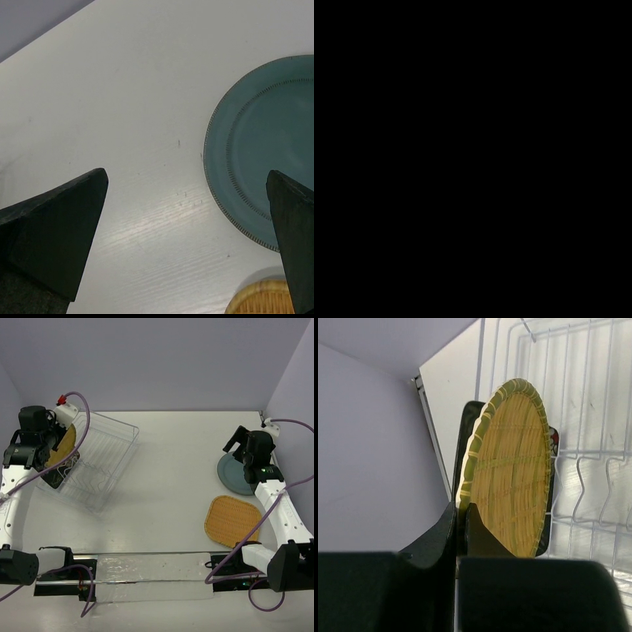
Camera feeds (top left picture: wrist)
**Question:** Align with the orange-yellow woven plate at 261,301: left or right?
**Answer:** Right.

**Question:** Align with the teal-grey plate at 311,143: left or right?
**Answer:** Right.

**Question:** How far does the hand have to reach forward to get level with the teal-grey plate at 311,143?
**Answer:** 0.118m.

